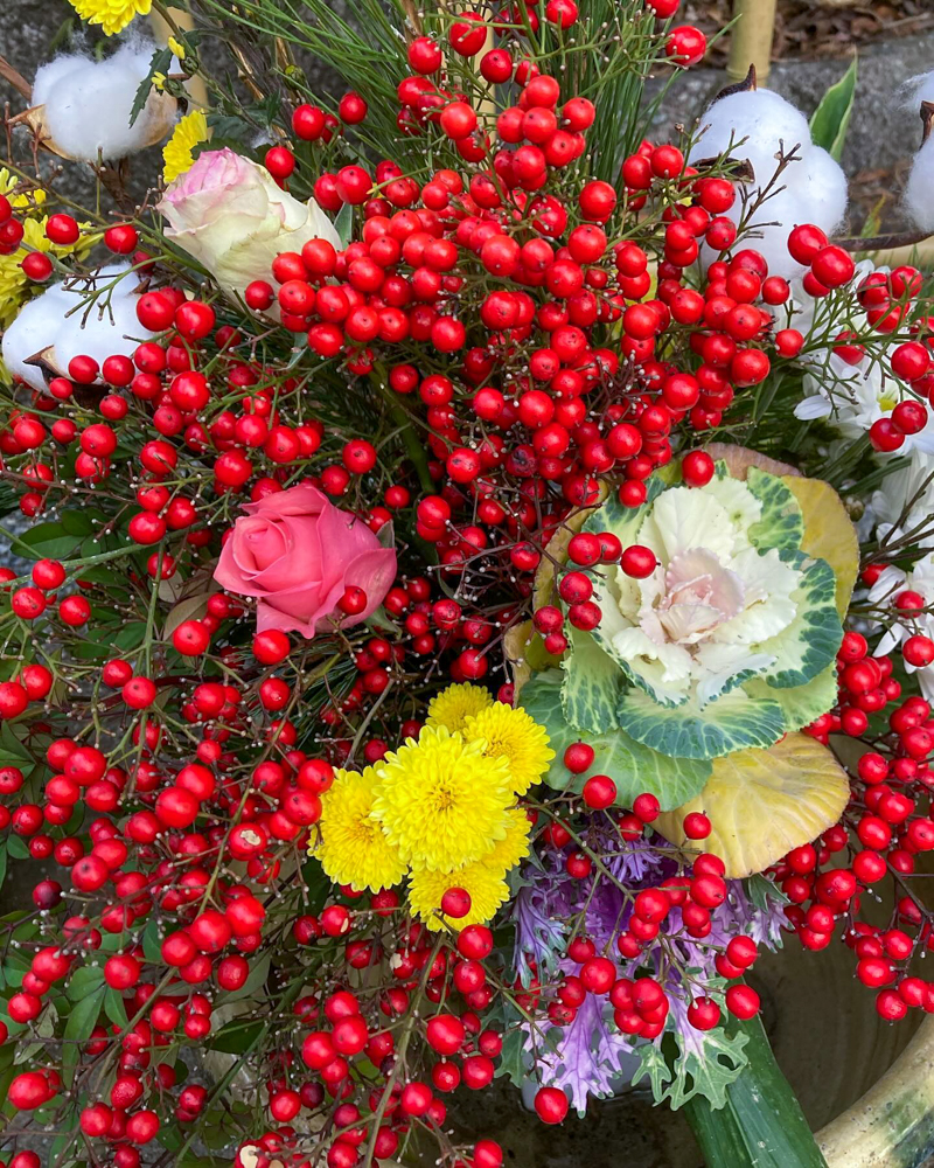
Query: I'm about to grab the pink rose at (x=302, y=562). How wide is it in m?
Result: About 0.05 meters.
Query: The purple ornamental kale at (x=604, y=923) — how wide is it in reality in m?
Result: About 0.09 meters.
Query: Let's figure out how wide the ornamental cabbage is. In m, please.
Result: About 0.10 meters.
